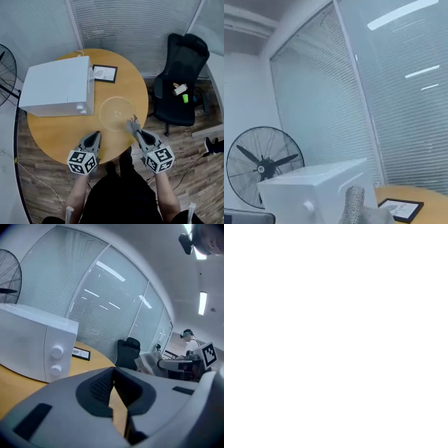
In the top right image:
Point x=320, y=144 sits 1308 mm from the camera.
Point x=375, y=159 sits 977 mm from the camera.
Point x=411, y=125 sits 847 mm from the camera.
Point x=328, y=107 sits 1265 mm from the camera.
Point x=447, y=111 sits 718 mm from the camera.
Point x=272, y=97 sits 1801 mm from the camera.
